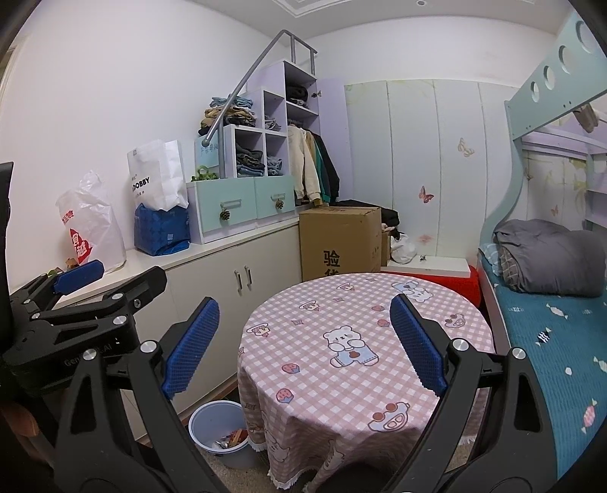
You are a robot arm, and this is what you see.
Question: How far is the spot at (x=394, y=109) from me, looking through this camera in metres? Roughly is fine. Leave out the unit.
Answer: 1.6

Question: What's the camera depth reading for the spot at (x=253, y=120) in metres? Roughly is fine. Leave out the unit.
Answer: 1.3

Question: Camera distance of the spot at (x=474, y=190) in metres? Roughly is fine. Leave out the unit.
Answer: 1.4

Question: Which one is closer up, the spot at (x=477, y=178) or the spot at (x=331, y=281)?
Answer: spot at (x=331, y=281)

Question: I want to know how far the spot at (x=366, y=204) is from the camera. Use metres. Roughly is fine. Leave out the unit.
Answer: 1.8

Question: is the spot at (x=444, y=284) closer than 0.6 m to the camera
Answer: No

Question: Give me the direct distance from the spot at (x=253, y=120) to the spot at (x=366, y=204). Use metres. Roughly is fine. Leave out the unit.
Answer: 1.1

